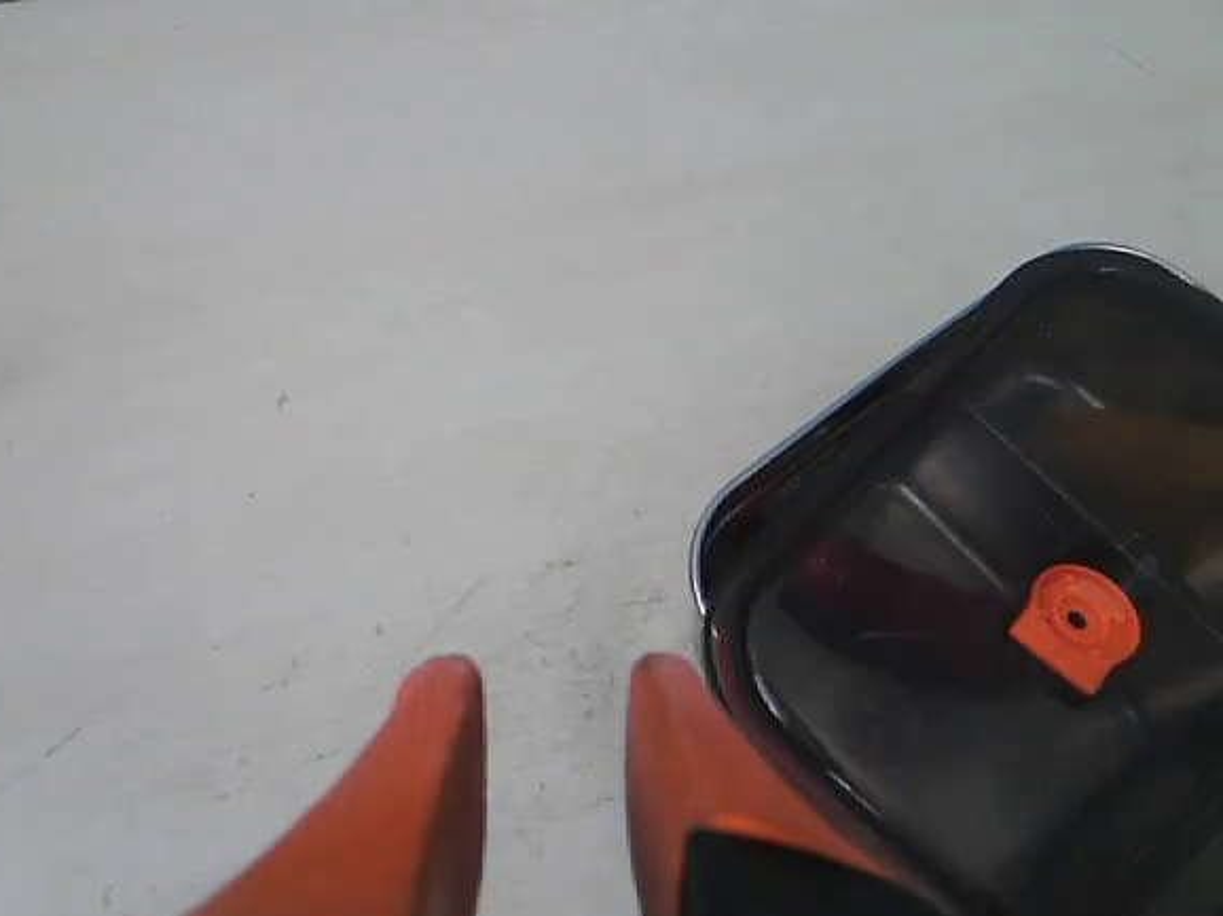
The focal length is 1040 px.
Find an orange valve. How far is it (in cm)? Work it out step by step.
Pixel: (1080, 623)
Endpoints: (1045, 664), (1112, 581)
Apparent size = √((1112 − 1045)² + (664 − 581)²) = 107 px
True size ≈ 3.7 cm
Distance from the camera = focal length × true size ÷ apparent size = 1040 × 3.7 ÷ 107 = 36.0 cm
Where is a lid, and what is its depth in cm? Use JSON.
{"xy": [961, 591], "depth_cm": 35.9}
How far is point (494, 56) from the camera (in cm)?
48.2
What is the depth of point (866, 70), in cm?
49.6
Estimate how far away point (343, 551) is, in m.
0.363
